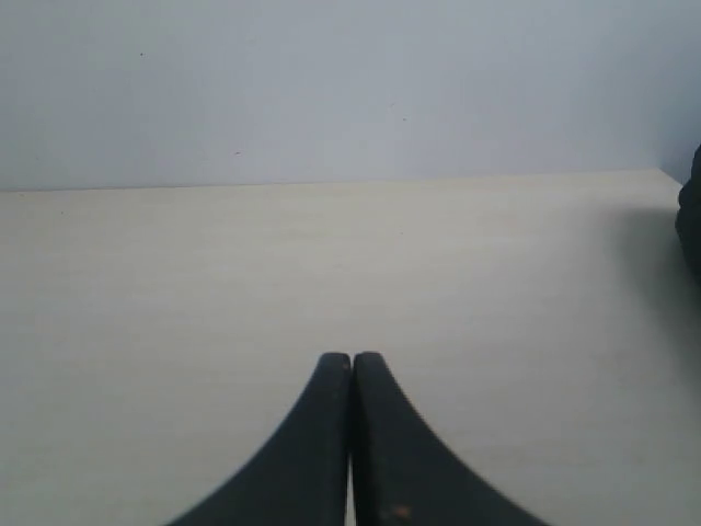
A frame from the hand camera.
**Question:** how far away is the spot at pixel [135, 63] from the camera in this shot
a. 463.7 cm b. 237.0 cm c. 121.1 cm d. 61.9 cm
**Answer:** d

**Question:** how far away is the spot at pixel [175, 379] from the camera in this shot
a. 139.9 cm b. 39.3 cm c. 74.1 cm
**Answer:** b

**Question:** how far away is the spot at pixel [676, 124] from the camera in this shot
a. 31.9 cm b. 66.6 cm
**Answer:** b

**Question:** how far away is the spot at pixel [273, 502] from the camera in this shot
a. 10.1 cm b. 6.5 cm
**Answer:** b

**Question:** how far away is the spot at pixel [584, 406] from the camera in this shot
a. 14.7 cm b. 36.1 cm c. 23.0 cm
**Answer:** b

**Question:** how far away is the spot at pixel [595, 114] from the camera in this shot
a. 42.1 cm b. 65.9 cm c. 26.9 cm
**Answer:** b

